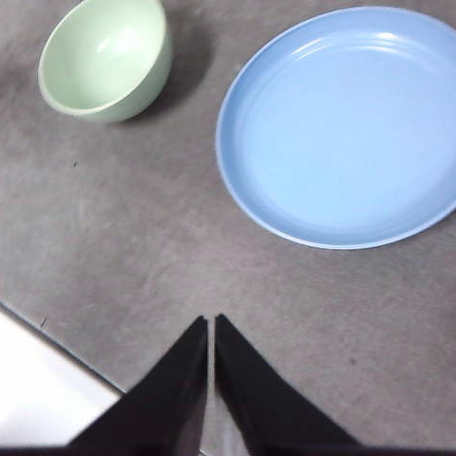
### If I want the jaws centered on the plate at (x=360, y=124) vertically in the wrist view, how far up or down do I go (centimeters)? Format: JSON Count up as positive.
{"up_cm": 2.4}

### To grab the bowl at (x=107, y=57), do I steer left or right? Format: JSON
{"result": "left"}

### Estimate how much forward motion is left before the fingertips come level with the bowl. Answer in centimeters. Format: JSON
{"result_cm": 38.1}

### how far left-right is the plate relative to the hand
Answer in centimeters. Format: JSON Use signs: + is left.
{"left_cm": -12.0}

